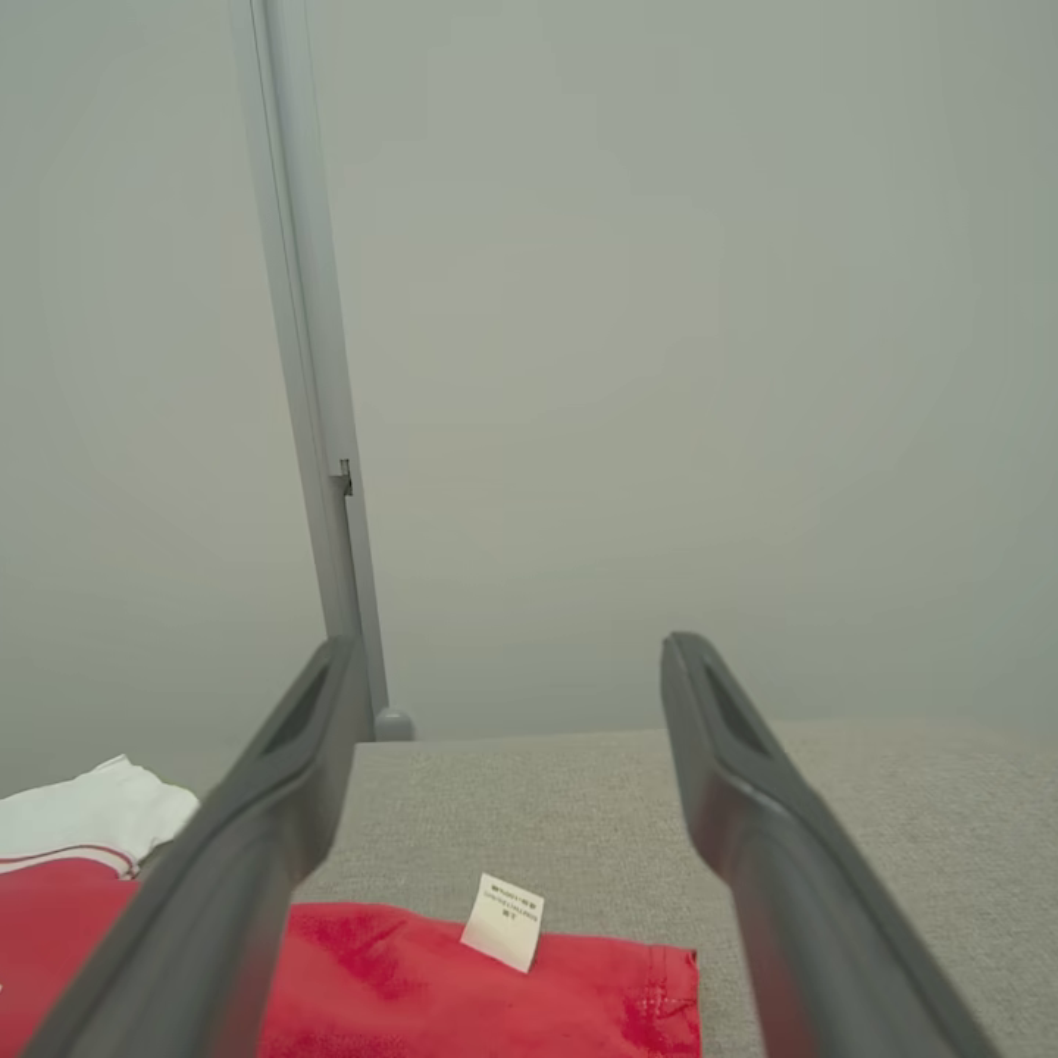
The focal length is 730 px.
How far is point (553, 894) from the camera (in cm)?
30.1
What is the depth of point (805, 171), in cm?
58.8
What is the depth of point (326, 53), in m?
0.578
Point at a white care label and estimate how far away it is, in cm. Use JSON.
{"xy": [506, 916], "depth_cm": 25.9}
